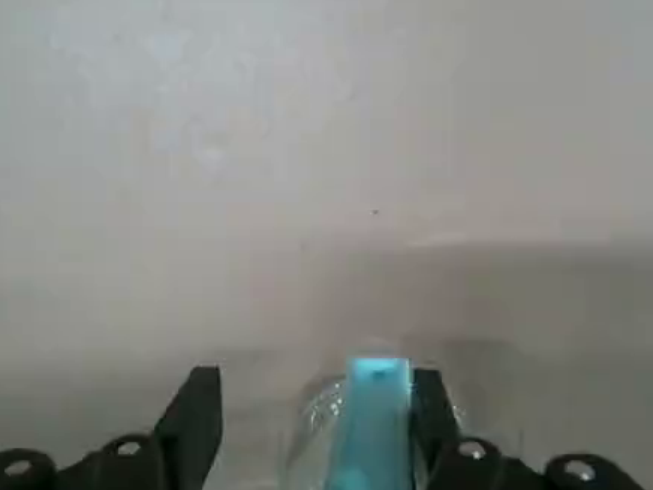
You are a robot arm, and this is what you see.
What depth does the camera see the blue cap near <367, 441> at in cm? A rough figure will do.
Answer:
Roughly 15 centimetres
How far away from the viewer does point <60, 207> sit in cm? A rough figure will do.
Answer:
Roughly 27 centimetres
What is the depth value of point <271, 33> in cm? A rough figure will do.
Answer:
Roughly 25 centimetres
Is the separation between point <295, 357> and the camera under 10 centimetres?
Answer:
No
